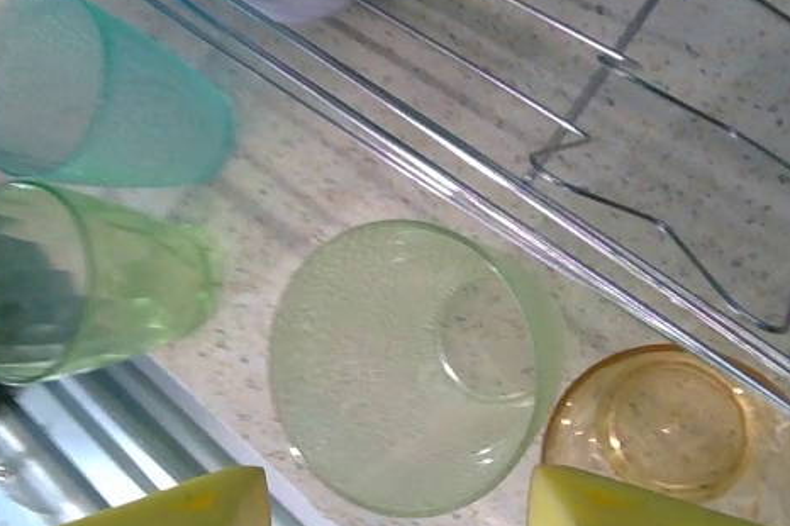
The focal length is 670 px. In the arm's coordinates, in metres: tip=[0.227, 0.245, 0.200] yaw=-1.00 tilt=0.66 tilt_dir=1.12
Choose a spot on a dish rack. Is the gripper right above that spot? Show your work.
Dish rack: at (643, 255)
Spot straight below the gripper: (515, 416)
Error right in the picture ≈ 0.028 m
Error up in the picture ≈ 0.047 m
Picture right, in the arm's axes = (cos(yaw), sin(yaw)) = (cos(-1.00), sin(-1.00)) = (0.540, -0.841)
Picture up, in the arm's axes = (-sin(yaw), cos(yaw)) = (0.841, 0.540)
Move = error right · picture right + error up · picture up = 0.028 · (0.540, -0.841) + 0.047 · (0.841, 0.540) = (0.055, 0.002) m
Target = tip + move = (0.227, 0.245) + (0.055, 0.002) = (0.282, 0.247) m
Length of the move = √(0.055² + 0.002²) = 0.055 m
Lined up (within 0.02 m)? 0.055 ≥ 0.02, so no
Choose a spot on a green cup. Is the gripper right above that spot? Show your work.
Green cup: at (70, 280)
Spot straight below the gripper: (515, 416)
Error right in the picture ≈ -0.196 m
Error up in the picture ≈ 0.040 m
Picture right, in the arm's axes = (cos(yaw), sin(yaw)) = (cos(-1.00), sin(-1.00)) = (0.540, -0.841)
Picture up, in the arm's axes = (-sin(yaw), cos(yaw)) = (0.841, 0.540)
Move = error right · picture right + error up · picture up = -0.196 · (0.540, -0.841) + 0.040 · (0.841, 0.540) = (-0.072, 0.186) m
Target = tip + move = (0.227, 0.245) + (-0.072, 0.186) = (0.155, 0.431) m
Length of the move = √((-0.072)² + 0.186²) = 0.199 m
Lined up (within 0.02 m)? 0.199 ≥ 0.02, so no
